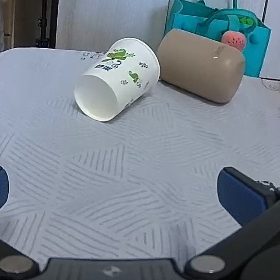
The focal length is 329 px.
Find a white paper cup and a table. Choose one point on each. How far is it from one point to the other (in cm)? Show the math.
White paper cup: pixel (117, 85), depth ≈ 30.7 cm
Table: pixel (62, 174), depth ≈ 24.1 cm
Offset in the image plane ≈ 8.1 cm
Depth offset = 30.7 − 24.1 = 6.6 cm
Total distance = √(offset in the image plane² + depth offset²) = √(8.1² + 6.6²) = 10.4 cm
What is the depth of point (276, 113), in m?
0.40
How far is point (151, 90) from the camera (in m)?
0.40
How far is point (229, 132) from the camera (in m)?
0.33
